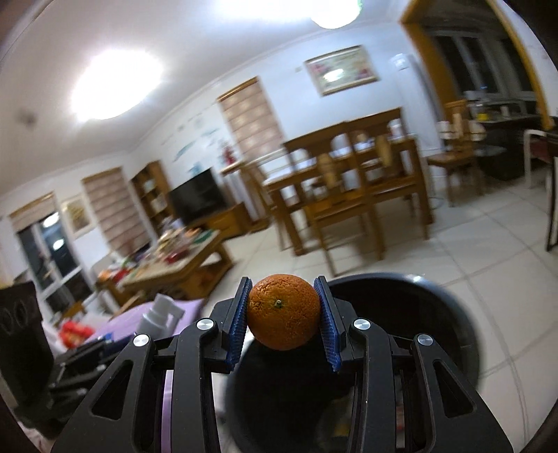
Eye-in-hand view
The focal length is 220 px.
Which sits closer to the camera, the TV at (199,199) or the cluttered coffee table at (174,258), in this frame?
I'd say the cluttered coffee table.

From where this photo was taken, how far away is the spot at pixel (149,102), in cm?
Maybe 268.6 centimeters.

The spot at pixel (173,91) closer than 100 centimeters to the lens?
no

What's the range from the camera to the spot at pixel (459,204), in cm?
Looks like 160.7 centimeters.

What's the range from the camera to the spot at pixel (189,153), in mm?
About 3777 millimeters.

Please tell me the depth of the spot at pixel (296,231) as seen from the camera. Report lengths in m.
Somewhere near 2.118 meters.

